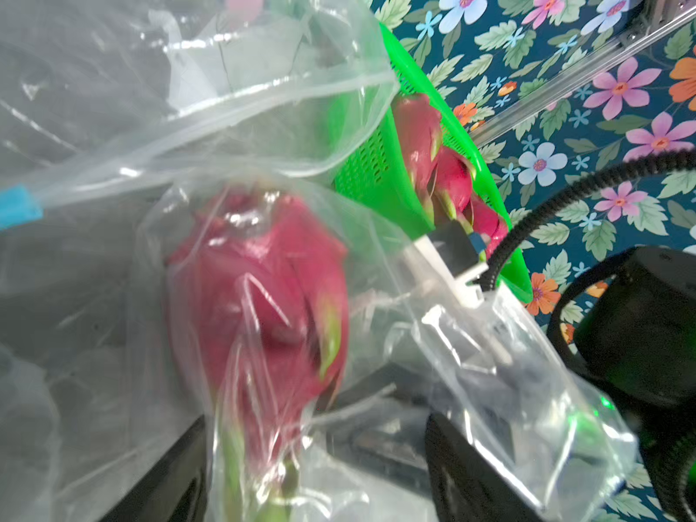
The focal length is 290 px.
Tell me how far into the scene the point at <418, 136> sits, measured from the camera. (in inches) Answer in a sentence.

The point at <418, 136> lies at roughly 13.6 inches from the camera.

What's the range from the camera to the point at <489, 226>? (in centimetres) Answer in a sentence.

The point at <489, 226> lies at roughly 43.8 centimetres from the camera.

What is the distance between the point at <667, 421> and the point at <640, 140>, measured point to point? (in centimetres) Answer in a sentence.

The 3D distance between the point at <667, 421> and the point at <640, 140> comes to 62.8 centimetres.

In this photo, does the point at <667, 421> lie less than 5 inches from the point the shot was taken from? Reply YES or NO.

NO.

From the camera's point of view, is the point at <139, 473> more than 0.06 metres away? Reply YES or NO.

YES.

